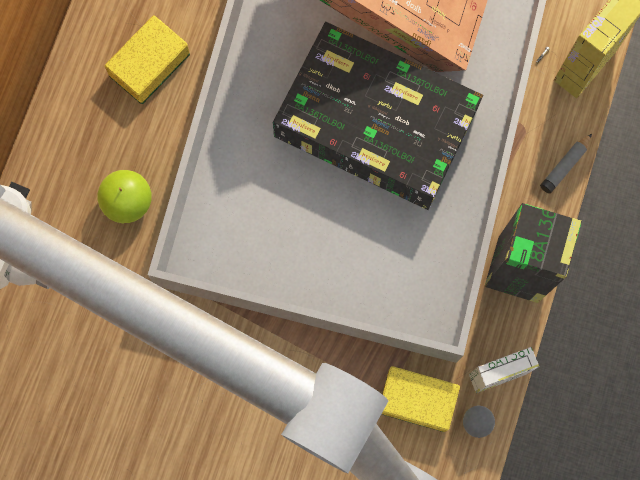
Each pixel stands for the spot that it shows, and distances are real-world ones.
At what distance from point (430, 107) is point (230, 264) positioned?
327 mm

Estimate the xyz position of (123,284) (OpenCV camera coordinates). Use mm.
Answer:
(-162, 37, 1040)

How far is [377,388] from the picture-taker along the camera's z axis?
63.15 inches

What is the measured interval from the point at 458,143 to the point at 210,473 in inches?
20.46

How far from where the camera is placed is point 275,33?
1.70 metres

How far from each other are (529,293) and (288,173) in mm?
349

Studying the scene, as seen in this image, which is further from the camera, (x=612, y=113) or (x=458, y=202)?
(x=612, y=113)

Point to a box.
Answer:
[533, 253]

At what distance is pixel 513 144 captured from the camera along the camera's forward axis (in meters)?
1.67

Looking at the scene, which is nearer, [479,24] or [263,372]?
[263,372]

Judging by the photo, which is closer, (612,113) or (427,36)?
(427,36)

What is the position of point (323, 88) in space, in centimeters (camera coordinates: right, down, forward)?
(0.4, -19.4, 161.5)

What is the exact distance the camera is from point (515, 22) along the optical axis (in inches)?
67.22

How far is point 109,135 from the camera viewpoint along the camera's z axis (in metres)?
1.67

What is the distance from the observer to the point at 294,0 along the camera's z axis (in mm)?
1711

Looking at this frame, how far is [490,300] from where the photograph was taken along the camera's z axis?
1630mm

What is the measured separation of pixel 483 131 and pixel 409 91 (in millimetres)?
127

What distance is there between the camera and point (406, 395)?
1564mm
